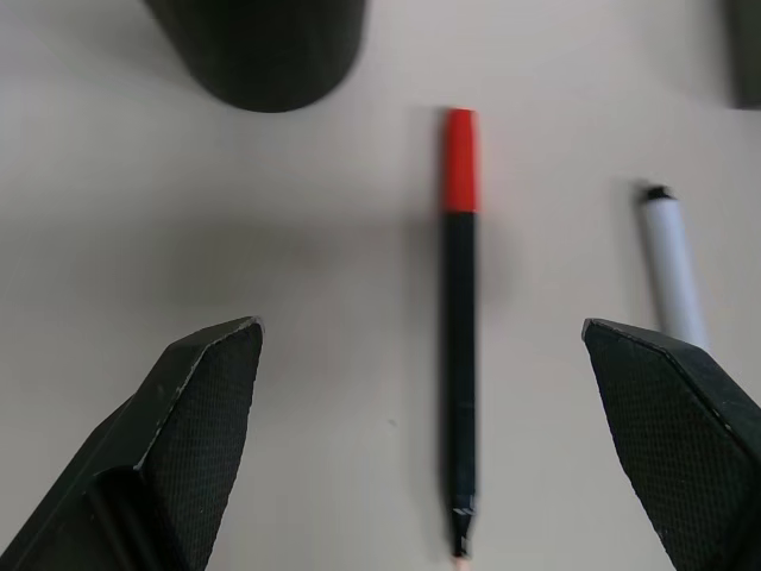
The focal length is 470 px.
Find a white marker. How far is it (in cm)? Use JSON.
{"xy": [683, 324], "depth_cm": 16.0}
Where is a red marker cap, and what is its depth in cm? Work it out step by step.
Pixel: (460, 193)
Opposite edges: (445, 160), (476, 160)
Apparent span = 476 - 445 = 31 px
Real span ≈ 1.0 cm
Depth = focal length × real span / apparent span = 470 × 1.0 / 31 = 15.2 cm
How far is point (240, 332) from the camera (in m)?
0.09
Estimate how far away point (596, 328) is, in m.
0.10
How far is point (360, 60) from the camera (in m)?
0.17
